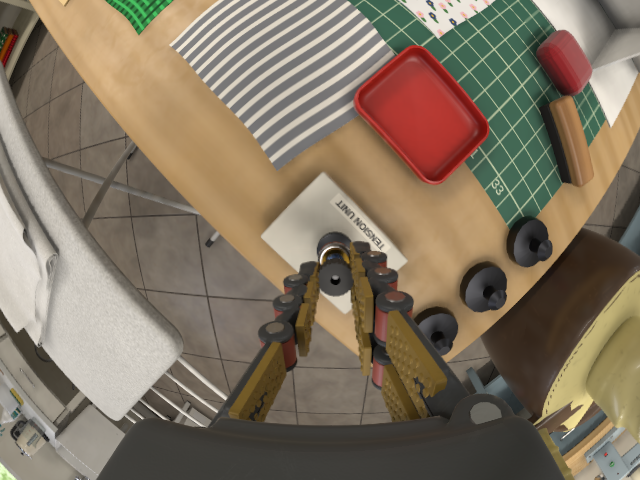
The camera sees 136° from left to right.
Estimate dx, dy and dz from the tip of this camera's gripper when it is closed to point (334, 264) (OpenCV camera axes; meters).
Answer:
(0.000, -0.013, 0.003)

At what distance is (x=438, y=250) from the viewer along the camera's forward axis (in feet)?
0.85

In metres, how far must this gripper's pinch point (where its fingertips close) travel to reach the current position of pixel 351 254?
0.02

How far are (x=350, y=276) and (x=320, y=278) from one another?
0.02 meters

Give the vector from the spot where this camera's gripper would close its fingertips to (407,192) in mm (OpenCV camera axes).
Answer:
(74, -73, 79)

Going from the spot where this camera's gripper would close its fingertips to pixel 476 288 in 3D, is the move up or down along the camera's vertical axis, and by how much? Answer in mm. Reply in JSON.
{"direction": "down", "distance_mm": 23}

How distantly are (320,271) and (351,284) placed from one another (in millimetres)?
22

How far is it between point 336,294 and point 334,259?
0.02 m

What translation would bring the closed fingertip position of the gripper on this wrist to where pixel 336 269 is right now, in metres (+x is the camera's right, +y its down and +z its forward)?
(0.001, -0.009, 0.004)

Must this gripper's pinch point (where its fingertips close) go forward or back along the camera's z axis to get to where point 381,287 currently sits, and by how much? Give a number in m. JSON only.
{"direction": "back", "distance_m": 0.055}

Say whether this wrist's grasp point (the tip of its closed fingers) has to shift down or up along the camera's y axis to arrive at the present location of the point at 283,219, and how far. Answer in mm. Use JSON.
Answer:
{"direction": "up", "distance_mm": 46}

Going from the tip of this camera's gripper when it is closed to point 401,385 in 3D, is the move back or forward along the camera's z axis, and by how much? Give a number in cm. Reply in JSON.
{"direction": "back", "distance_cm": 8.0}

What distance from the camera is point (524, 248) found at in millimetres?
234

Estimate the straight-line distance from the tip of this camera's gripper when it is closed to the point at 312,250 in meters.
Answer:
0.07

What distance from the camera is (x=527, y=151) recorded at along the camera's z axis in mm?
223

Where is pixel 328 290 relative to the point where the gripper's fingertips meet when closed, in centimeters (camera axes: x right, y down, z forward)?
(-0.4, 0.5, 0.8)

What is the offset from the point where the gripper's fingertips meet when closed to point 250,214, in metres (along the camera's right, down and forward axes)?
(-0.078, -0.053, 0.093)

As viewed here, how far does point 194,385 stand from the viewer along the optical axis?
1449 mm

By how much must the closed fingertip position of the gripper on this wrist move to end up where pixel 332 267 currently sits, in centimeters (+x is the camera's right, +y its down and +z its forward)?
(-0.2, -1.1, 0.3)

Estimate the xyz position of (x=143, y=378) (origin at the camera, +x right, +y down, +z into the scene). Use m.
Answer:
(-0.250, 0.196, 0.291)
